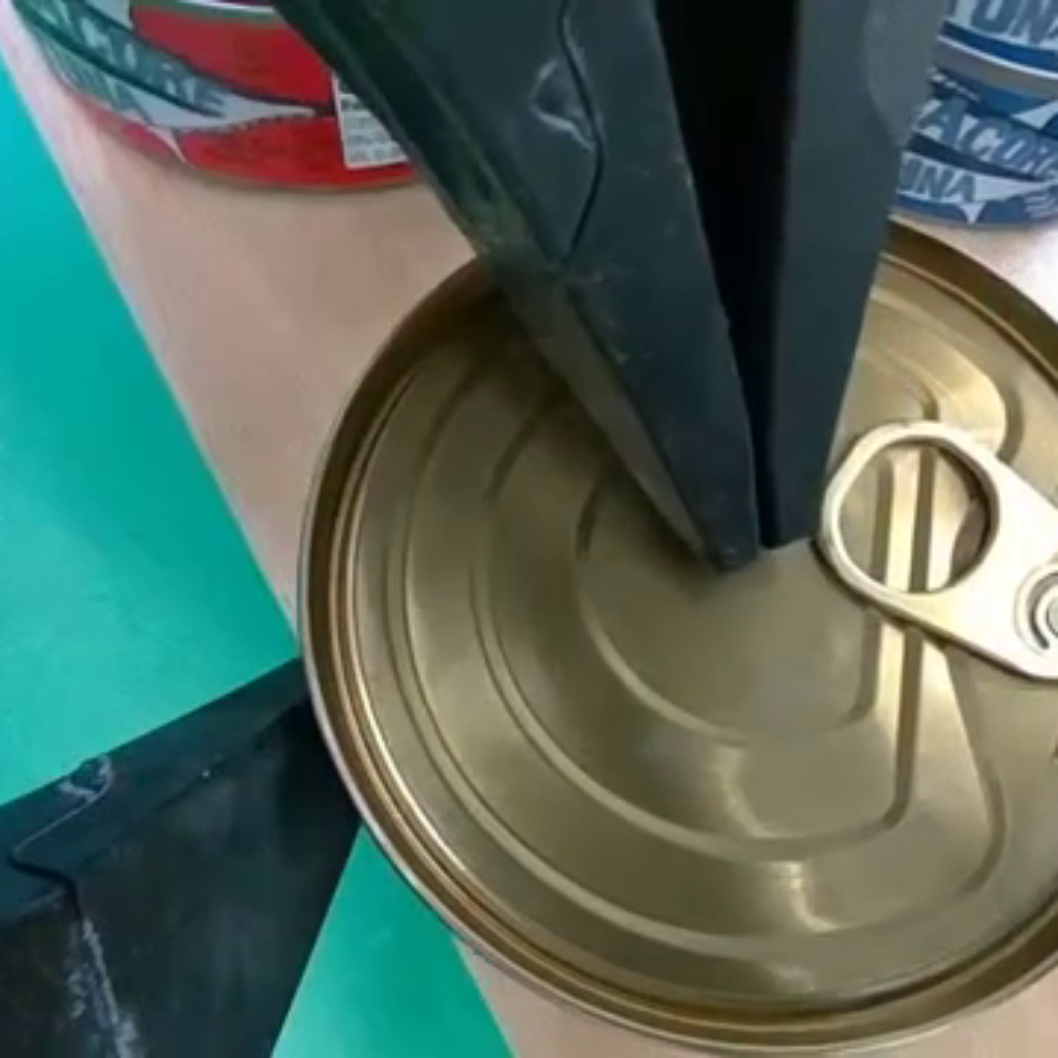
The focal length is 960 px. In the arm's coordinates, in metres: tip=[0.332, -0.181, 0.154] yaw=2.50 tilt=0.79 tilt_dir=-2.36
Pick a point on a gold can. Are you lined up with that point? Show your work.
Gold can: at (733, 677)
Where the gripper would land, going straight down: (764, 692)
Error right in the image ~ -0.008 m
Error up in the image ~ -0.005 m
Image right, in the arm's axes = (cos(yaw), sin(yaw)) = (cos(2.50), sin(2.50)) = (-0.801, 0.598)
Image up, in the arm's axes = (-sin(yaw), cos(yaw)) = (-0.598, -0.801)
Move = error right * image right + error up * image up = -0.008 * (-0.801, 0.598) + (-0.005) * (-0.598, -0.801) = (0.009, -0.001) m
New position = tip + move = (0.332, -0.181) + (0.009, -0.001) = (0.341, -0.182) m
Length of the move = sqrt(0.009**2 + (-0.001)**2) = 0.009 m
Lined up (within 0.02 m)? 0.009 < 0.02, so yes
